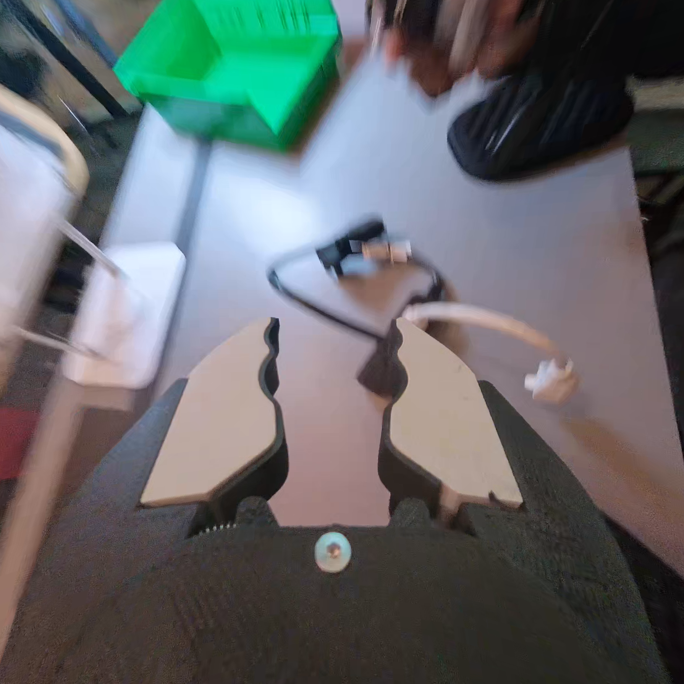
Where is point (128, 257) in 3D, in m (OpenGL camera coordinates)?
(-0.357, 0.141, -0.504)

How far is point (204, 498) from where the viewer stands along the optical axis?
0.061 m

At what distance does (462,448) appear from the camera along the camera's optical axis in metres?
0.073

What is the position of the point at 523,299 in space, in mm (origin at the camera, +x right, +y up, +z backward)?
(191, 45, -331)

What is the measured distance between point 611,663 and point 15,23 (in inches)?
90.25

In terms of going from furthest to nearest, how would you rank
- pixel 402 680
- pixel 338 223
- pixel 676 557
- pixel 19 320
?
pixel 338 223
pixel 19 320
pixel 676 557
pixel 402 680

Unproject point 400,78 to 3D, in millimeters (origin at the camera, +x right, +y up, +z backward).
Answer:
(87, 394, -462)

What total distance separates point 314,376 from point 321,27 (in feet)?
1.748

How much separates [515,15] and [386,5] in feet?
0.296

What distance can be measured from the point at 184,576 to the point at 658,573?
347mm

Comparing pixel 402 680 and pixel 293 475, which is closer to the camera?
pixel 402 680

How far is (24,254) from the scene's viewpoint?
12.26 inches

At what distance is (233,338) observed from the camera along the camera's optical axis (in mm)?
108

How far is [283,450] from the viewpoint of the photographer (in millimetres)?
76

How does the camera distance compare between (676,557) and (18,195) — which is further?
(18,195)

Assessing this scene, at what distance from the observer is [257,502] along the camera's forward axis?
0.196 ft

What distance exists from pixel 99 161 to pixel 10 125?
6.921 ft

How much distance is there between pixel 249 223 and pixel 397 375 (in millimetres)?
439

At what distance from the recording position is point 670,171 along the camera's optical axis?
0.379 meters

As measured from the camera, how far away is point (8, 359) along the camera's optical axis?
30.1 centimetres

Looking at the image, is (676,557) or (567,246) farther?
(567,246)

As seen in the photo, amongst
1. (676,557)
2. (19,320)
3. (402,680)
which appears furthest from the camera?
(19,320)

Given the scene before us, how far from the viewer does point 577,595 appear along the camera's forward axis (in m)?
0.050
